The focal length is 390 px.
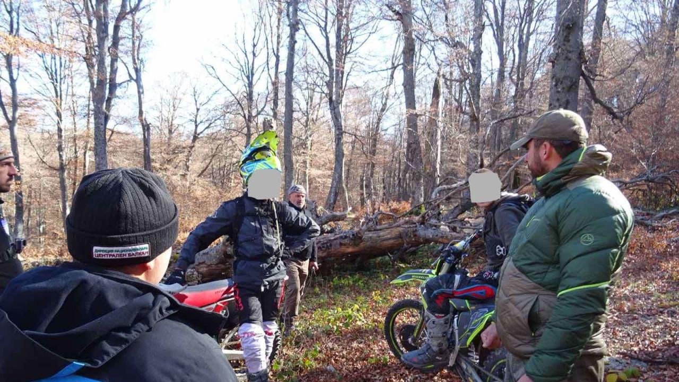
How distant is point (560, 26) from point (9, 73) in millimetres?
24725

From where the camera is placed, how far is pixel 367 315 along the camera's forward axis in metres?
5.84

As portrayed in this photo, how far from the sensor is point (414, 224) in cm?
826

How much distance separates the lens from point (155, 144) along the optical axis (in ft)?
99.7

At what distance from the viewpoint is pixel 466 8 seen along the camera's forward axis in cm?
1423

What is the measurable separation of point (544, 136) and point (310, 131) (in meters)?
28.6

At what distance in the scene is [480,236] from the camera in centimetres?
417

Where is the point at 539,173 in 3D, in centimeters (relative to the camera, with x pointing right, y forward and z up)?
(111, 214, 10)

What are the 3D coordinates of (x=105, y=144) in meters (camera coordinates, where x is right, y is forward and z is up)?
(-8.01, 13.28, 1.61)

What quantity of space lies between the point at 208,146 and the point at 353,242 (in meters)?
27.9

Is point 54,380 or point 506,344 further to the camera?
point 506,344

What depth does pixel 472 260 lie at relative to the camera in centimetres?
799

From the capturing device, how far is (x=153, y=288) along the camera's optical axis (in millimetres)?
1119

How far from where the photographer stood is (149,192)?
1.26 metres

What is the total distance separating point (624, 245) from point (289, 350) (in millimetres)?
3908

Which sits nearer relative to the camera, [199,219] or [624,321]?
[624,321]

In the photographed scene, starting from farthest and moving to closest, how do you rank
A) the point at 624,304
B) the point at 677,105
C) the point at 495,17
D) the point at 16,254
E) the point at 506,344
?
1. the point at 495,17
2. the point at 677,105
3. the point at 624,304
4. the point at 16,254
5. the point at 506,344

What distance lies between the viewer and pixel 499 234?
3.24m

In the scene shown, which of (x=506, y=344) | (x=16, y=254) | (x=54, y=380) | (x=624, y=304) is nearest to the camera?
(x=54, y=380)

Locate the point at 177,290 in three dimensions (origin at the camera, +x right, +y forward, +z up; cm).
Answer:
(-146, 350, -90)

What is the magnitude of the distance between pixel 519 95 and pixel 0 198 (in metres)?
18.0

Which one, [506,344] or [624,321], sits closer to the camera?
[506,344]

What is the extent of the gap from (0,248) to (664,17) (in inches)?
853
